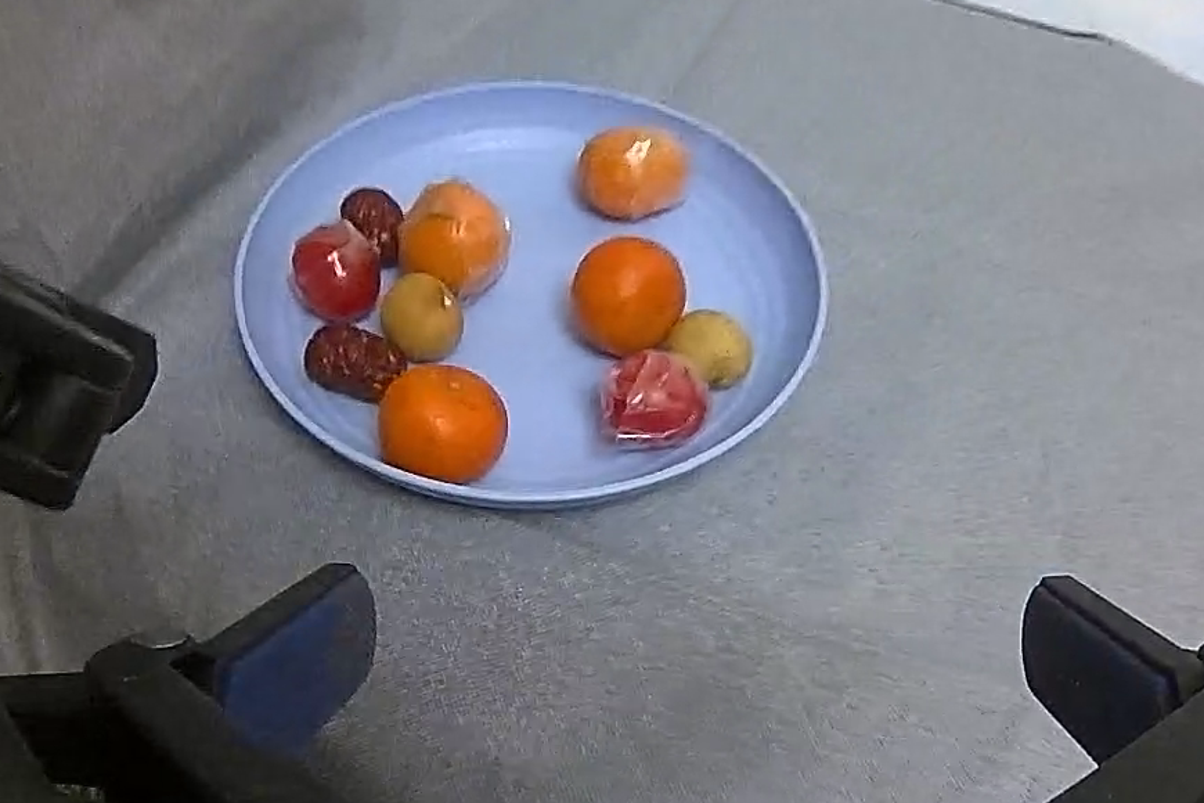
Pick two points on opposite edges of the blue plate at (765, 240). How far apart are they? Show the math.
True size ≈ 20.1 cm
Edges: (233, 296), (828, 296)
Size in pixels = 828 - 233 = 595 px
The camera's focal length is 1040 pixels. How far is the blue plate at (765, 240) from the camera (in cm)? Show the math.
Depth = focal length * true size / size in pixels = 1040 * 20.1 / 595 = 35.1 cm
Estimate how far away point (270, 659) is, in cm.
9.9
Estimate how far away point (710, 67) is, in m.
0.488
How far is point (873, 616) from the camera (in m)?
0.294
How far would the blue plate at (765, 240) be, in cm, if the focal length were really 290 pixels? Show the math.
Depth = focal length * true size / size in pixels = 290 * 20.1 / 595 = 9.8 cm
